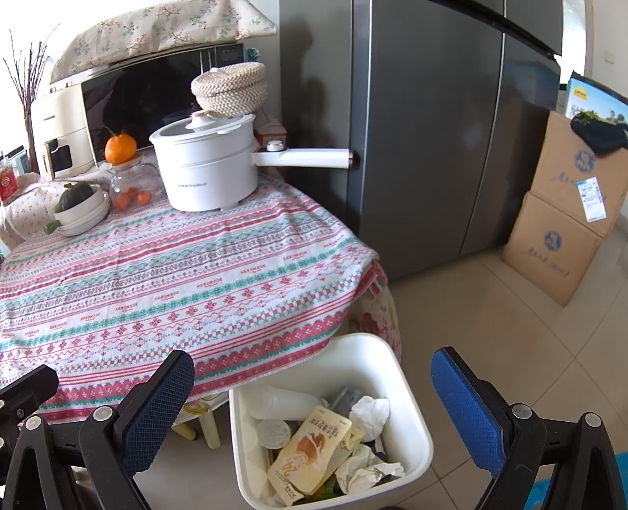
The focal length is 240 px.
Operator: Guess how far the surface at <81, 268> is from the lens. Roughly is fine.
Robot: 41 centimeters, roughly.
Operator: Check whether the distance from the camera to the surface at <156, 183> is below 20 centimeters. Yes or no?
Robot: No
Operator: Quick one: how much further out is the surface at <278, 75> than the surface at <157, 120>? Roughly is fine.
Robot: Close to 30 centimeters.
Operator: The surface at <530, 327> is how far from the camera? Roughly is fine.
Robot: Depth: 66 centimeters.
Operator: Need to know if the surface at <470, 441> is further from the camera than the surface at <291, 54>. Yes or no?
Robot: No
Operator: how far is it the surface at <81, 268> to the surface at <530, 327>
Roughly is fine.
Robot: Approximately 125 centimeters.
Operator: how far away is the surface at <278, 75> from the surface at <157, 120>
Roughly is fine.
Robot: Around 54 centimeters, point to point.
